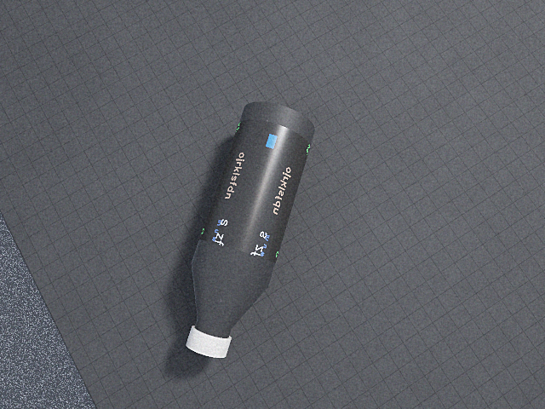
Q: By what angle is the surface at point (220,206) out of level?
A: 41 deg
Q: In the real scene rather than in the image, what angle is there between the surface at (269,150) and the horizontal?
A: 6 deg
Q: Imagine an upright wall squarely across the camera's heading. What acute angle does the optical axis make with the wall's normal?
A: 79 deg
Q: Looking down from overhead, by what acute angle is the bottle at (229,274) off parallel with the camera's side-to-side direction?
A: 73 deg
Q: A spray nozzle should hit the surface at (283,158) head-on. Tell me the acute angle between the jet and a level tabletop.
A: 61 deg
